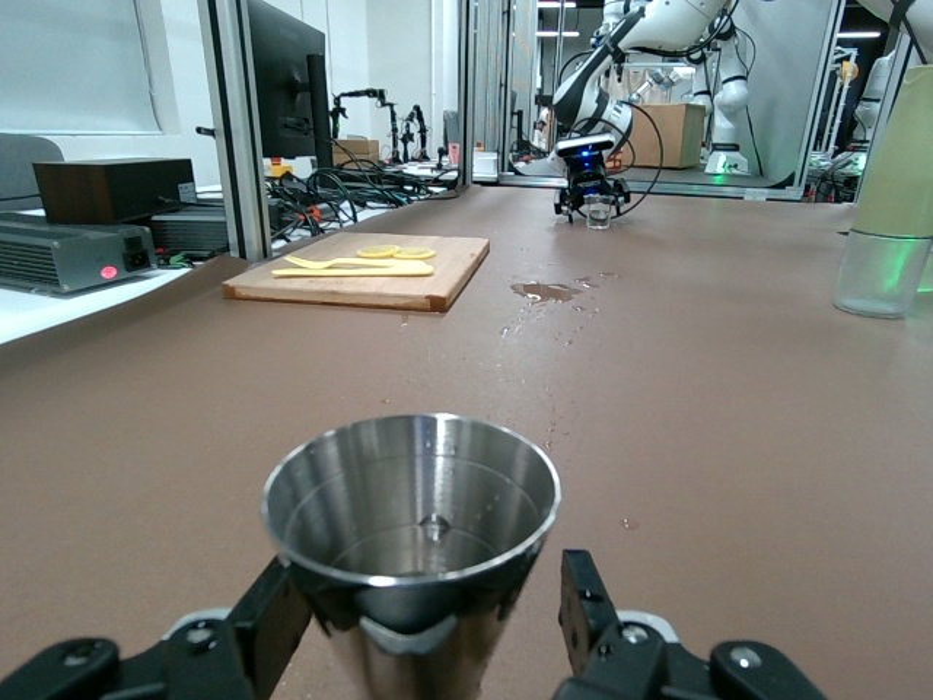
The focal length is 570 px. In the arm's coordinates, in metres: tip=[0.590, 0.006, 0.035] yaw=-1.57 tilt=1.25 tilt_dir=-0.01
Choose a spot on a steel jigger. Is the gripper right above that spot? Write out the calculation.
Steel jigger: at (411, 527)
Spot straight below the gripper: (439, 688)
Error right in the picture ≈ -0.002 m
Error up in the picture ≈ -0.036 m, after correcting for the viewing angle (in raw pixels, the point is above the landing spot)
Picture right, in the arm's axes = (cos(yaw), sin(yaw)) = (cos(-1.57), sin(-1.57)) = (0.001, -1.000)
Picture up, in the arm's axes = (-sin(yaw), cos(yaw)) = (1.000, 0.001)
Move = error right × picture right + error up × picture up = -0.002 × (0.001, -1.000) + (-0.036) × (1.000, 0.001) = (-0.036, 0.002) m
Goal = tip + move = (0.590, 0.006) + (-0.036, 0.002) = (0.554, 0.008) m
Distance to move = √((-0.036)² + 0.002²) = 0.036 m
Lined up (within 0.02 m)? 0.036 ≥ 0.02, so no
